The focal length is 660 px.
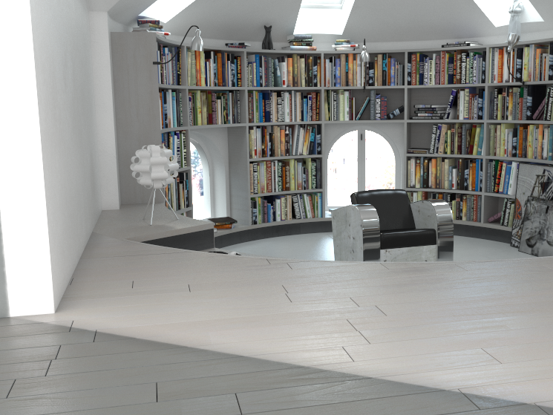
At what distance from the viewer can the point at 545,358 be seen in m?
2.00

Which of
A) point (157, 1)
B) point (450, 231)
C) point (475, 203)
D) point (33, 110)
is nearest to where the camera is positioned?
point (33, 110)

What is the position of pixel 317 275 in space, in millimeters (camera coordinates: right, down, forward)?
(191, 315, 3058)

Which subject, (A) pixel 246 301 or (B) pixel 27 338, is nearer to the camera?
(B) pixel 27 338

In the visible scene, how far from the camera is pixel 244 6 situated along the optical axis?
6.71 meters

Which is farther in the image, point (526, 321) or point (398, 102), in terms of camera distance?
point (398, 102)

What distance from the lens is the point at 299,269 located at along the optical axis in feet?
10.4

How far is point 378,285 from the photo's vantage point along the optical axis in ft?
9.38

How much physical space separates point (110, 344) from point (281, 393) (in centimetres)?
71

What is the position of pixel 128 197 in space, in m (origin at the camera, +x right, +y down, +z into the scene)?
(-1.21, -0.08, 5.42)

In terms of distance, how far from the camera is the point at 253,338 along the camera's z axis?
225 cm

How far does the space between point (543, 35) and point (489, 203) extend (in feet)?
5.97

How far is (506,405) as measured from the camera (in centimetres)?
170

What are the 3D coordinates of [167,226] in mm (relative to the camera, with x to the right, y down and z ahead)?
(-722, 123, 4396)

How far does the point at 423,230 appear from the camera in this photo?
537 cm

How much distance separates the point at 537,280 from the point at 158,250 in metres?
1.98

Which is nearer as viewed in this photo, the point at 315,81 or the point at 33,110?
the point at 33,110

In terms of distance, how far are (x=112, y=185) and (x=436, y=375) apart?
3707mm

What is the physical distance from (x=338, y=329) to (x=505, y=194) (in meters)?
5.06

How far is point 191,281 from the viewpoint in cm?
300

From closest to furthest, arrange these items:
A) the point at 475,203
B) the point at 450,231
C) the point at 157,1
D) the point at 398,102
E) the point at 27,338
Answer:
1. the point at 27,338
2. the point at 450,231
3. the point at 157,1
4. the point at 475,203
5. the point at 398,102

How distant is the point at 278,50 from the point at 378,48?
4.17ft

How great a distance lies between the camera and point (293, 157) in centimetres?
738
